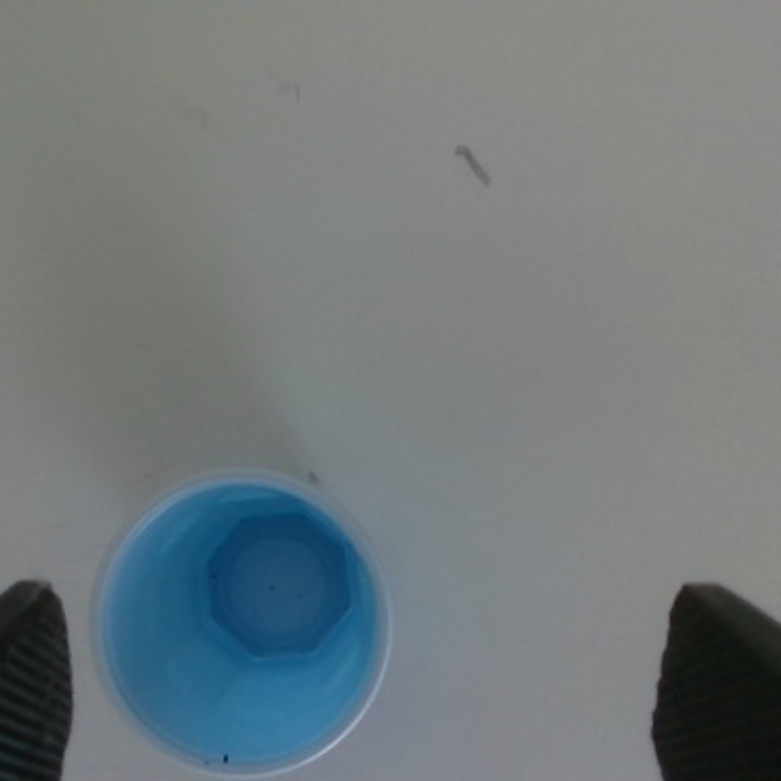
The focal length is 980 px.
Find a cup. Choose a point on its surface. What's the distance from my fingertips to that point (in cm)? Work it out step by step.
Where the fingertips would meet: at (367, 649), depth ~ 11.9 cm
Cup: at (244, 619), depth ~ 31.7 cm
Ahead = object depth - fingertip depth = 31.7 - 11.9 = 19.8 cm
Right of the fingertips ~ -2.9 cm
Down from the fingertips ~ 4.3 cm
Straight-line distance = sqrt(ahead**2 + right**2 + down**2) = sqrt(19.8**2 + (-2.9)**2 + 4.3**2) = 20.5 cm
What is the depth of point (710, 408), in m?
0.31
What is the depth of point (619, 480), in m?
0.31
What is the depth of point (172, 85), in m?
0.34
